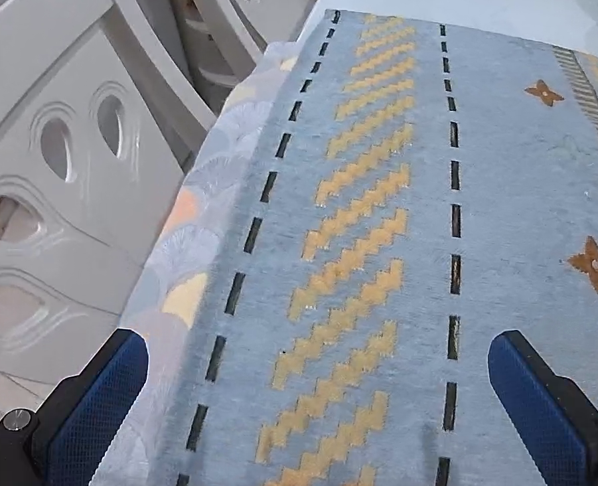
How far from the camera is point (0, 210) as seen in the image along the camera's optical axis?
22.9 cm

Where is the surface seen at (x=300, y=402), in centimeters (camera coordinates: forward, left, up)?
(20.2, 0.0, -8.4)

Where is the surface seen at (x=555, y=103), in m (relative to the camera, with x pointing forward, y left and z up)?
(0.320, -0.247, 0.131)

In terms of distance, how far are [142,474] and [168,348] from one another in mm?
75

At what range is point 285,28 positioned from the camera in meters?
0.543

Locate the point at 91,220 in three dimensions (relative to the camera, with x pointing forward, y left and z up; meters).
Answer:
(0.295, 0.165, 0.016)

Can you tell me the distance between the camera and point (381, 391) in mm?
201

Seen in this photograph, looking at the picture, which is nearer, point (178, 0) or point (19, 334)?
point (19, 334)

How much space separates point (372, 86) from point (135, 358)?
1.031 feet

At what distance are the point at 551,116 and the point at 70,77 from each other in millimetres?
415

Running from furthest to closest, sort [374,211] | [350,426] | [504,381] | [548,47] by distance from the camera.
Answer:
[548,47]
[374,211]
[350,426]
[504,381]

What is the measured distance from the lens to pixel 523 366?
88 millimetres

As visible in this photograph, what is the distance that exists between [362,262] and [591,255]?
0.163 m

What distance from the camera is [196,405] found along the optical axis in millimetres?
203

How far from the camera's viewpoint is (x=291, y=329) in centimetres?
22.5

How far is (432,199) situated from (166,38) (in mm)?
1101

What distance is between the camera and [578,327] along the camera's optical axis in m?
0.204

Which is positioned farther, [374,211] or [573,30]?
[573,30]

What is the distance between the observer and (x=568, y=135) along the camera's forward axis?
0.292 metres

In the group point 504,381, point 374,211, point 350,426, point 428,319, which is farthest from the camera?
point 374,211

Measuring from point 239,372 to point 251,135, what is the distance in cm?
18.3

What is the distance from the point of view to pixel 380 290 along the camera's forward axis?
0.765ft

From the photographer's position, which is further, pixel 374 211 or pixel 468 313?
pixel 374 211
